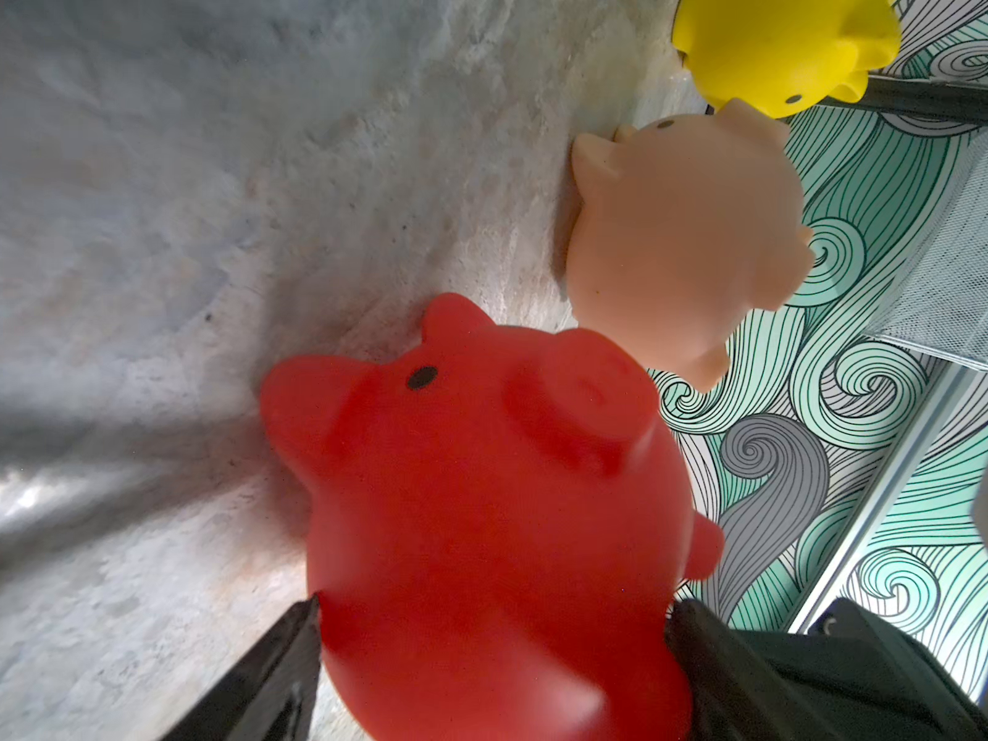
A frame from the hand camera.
Q: fingertip offset to the peach-pink piggy bank @ column 690, row 240 in gripper frame?
Answer: 3.4 inches to the right, 2.2 inches up, 4.8 inches forward
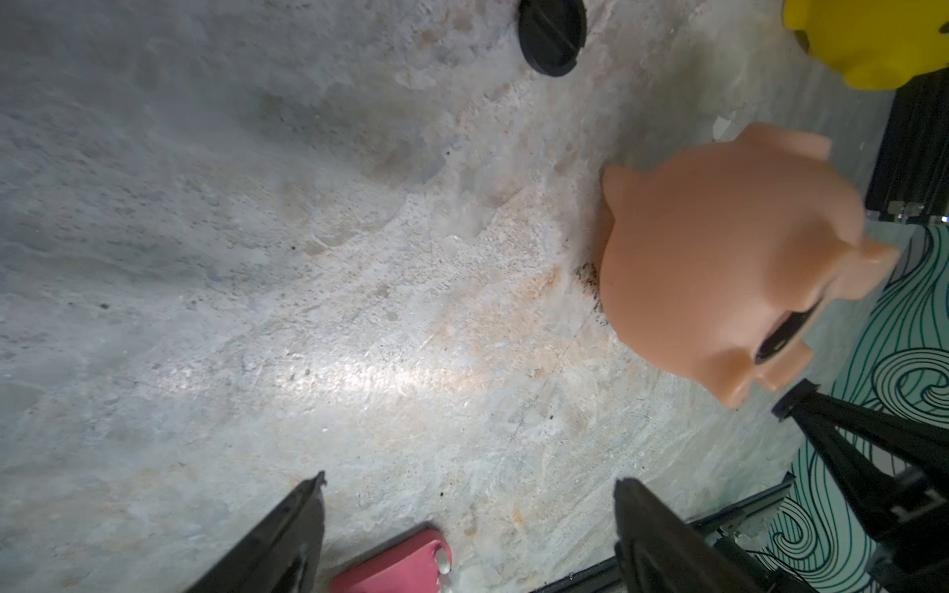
Q: fingertip offset to the peach piggy bank @ column 736, row 245 in gripper frame?
Answer: 4.4 inches to the right, 1.8 inches up, 2.7 inches forward
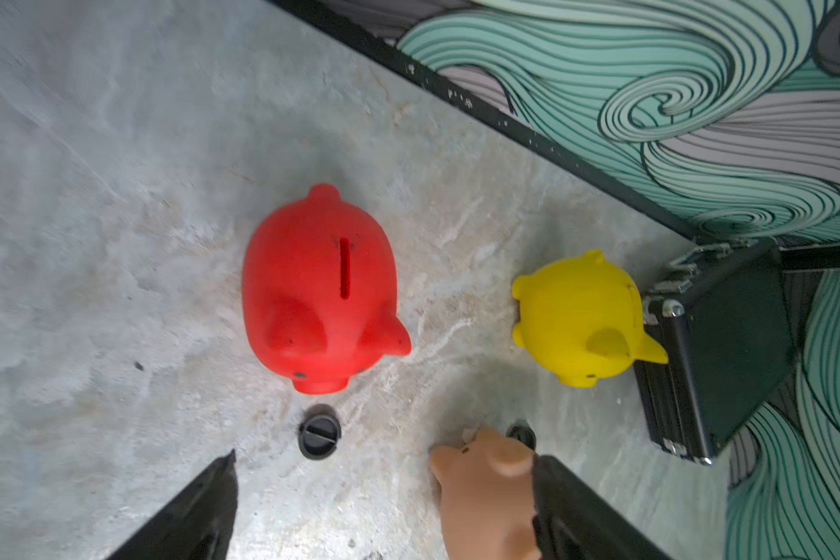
Q: fingertip offset to the peach piggy bank @ column 482, row 473 in gripper frame?
Answer: 3.1 inches to the right, 6.0 inches down, 4.0 inches forward
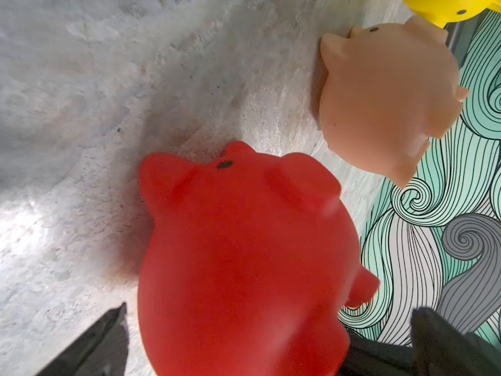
Q: fingertip offset to the red piggy bank @ column 252, row 271 in gripper frame?
Answer: 0.2 inches to the left, 0.1 inches up, 0.6 inches forward
